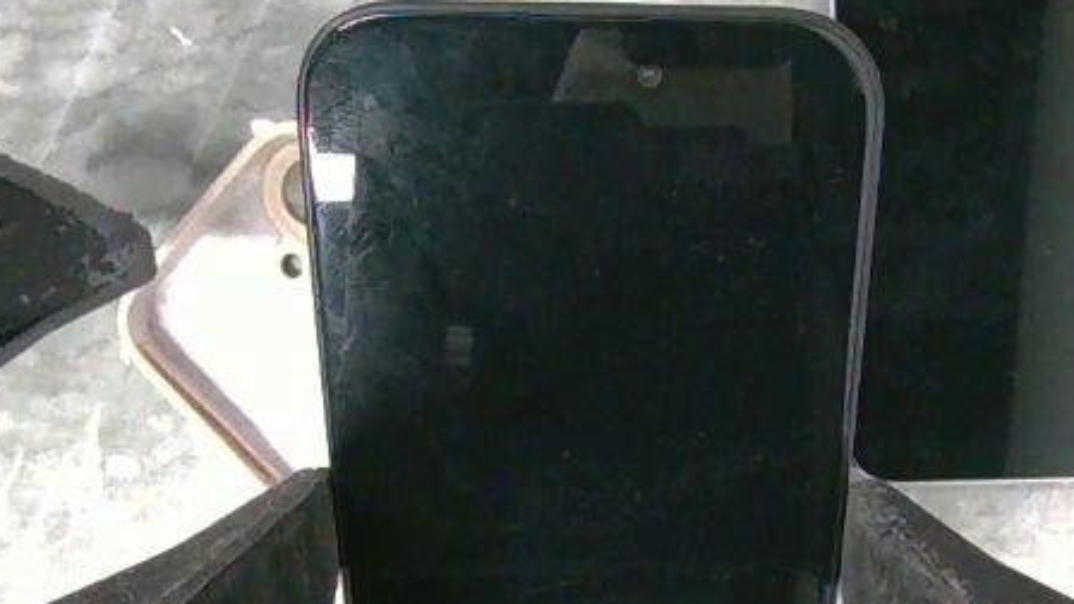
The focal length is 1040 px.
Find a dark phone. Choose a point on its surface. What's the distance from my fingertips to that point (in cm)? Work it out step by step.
Where the fingertips would meet: pixel (597, 498), depth ≈ 14.9 cm
Dark phone: pixel (593, 168), depth ≈ 12.6 cm
Forward = object depth − fingertip depth = 12.6 − 14.9 = -2.3 cm
Right of the fingertips ≈ 0.0 cm
Down from the fingertips ≈ -4.3 cm
Straight-line distance = √(forward² + right² + down²) = √((-2.3)² + 0.0² + (-4.3)²) = 4.9 cm
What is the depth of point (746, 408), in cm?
13.5
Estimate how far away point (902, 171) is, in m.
0.23
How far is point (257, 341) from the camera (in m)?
0.26
